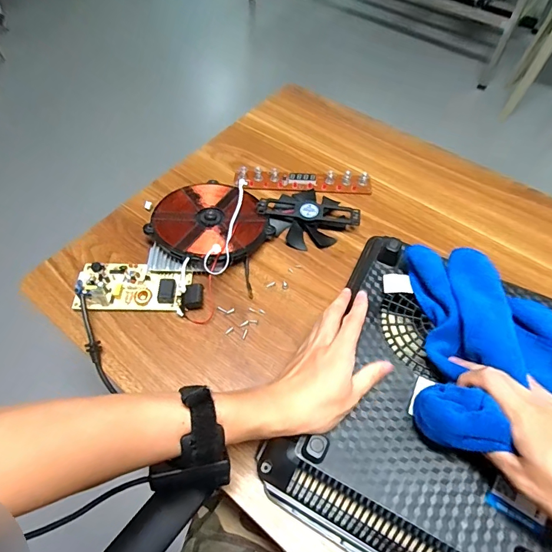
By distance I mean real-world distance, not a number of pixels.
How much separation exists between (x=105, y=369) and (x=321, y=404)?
0.256 m

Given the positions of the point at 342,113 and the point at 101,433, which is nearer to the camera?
the point at 101,433

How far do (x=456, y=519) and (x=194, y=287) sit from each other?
345 millimetres

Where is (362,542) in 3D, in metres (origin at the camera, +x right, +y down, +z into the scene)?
(0.076, 0.239, 0.378)

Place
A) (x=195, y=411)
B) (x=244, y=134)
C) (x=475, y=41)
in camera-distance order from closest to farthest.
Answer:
(x=195, y=411), (x=244, y=134), (x=475, y=41)

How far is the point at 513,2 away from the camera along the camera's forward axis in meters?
2.024

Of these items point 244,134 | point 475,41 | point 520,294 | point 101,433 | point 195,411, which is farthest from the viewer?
point 475,41

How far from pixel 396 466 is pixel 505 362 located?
0.438ft

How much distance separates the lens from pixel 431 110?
2.299m

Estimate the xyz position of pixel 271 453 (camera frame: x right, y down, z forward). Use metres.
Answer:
(-0.005, 0.168, 0.393)

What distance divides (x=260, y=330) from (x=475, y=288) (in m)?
0.236

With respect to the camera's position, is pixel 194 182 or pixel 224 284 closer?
pixel 224 284

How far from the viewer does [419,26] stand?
222.5 cm

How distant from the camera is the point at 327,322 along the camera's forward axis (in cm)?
43.2

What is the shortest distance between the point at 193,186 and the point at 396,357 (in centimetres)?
37.0

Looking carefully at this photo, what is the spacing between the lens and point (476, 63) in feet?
6.926

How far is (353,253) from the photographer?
56.6cm

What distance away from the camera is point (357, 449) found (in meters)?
0.380

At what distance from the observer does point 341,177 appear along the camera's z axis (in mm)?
640

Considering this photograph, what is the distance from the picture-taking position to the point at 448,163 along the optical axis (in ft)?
2.232

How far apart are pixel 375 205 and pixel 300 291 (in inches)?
7.24

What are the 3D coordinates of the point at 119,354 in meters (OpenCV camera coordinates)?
(-0.186, 0.093, 0.479)
